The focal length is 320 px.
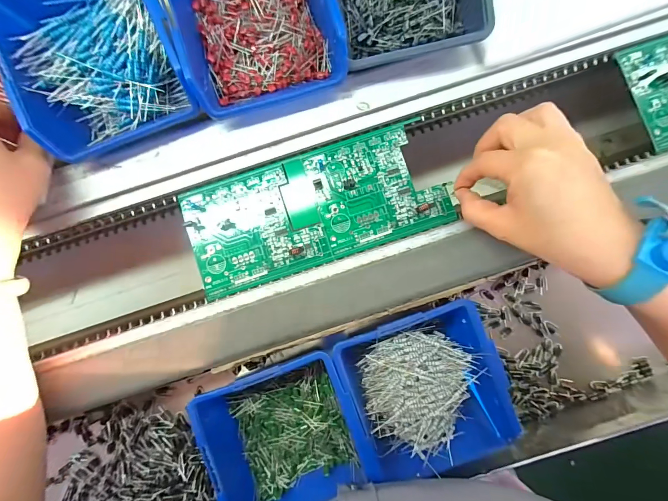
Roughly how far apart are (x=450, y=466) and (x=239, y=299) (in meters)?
0.225

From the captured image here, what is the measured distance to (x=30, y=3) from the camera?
24.2 cm

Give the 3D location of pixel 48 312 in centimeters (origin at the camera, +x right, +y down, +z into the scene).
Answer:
(-32.6, 7.1, 36.4)

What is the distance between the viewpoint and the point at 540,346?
0.313m

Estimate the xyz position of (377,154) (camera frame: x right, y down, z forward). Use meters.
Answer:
(0.038, -0.084, 0.278)

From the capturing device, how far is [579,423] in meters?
0.290

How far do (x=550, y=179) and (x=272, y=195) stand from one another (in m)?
0.201

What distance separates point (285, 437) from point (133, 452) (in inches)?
5.75

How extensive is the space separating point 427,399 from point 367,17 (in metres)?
0.323

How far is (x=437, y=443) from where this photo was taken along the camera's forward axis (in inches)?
10.75

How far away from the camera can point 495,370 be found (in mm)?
250

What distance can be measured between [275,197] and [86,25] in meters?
0.191

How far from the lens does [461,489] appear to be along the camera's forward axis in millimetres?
196

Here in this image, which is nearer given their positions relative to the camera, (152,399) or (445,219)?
(445,219)

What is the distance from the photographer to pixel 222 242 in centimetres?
27.3

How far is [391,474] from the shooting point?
0.266 metres

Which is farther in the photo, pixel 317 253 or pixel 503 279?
pixel 503 279

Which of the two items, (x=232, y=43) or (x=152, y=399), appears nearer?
(x=232, y=43)

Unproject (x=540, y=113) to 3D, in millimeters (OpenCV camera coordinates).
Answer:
(141, -93, 217)

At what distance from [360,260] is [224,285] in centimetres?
11.7

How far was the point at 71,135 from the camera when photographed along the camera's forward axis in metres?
0.256
